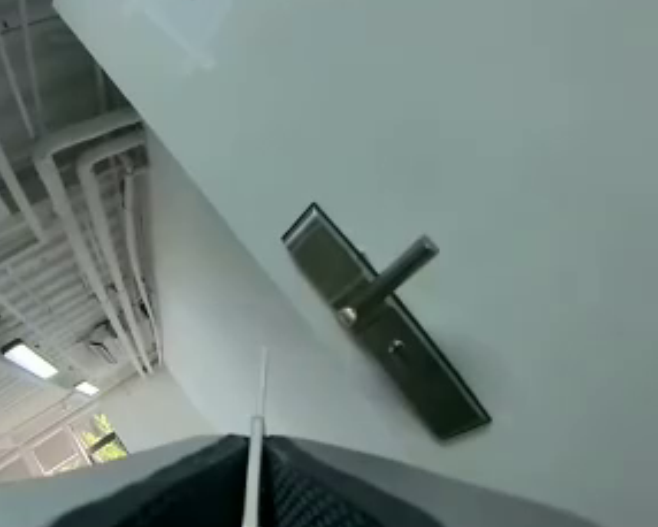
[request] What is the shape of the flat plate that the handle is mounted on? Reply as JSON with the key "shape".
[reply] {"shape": "rectangular"}
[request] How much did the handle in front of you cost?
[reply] I can't tell the handle's price from this photo.
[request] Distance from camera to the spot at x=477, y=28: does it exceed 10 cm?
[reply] Yes.
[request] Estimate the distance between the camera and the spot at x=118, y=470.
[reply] 6.7 cm.
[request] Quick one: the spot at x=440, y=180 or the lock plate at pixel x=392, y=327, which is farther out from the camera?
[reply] The lock plate at pixel x=392, y=327.
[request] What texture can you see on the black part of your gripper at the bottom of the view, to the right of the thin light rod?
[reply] A bumpy, grid-like texture
